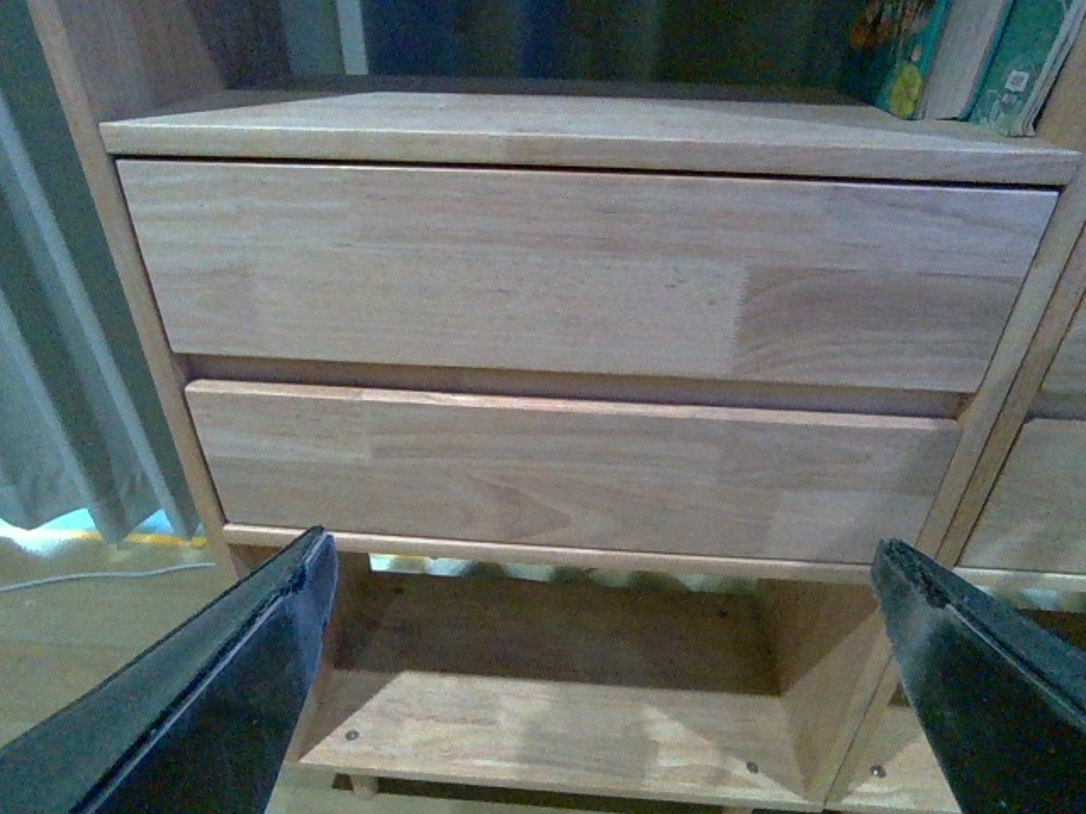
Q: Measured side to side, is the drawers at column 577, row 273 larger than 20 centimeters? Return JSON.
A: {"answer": false}
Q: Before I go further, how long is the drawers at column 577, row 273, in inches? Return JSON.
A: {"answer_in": 21.4}
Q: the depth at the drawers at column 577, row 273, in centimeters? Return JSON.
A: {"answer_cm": 41.5}
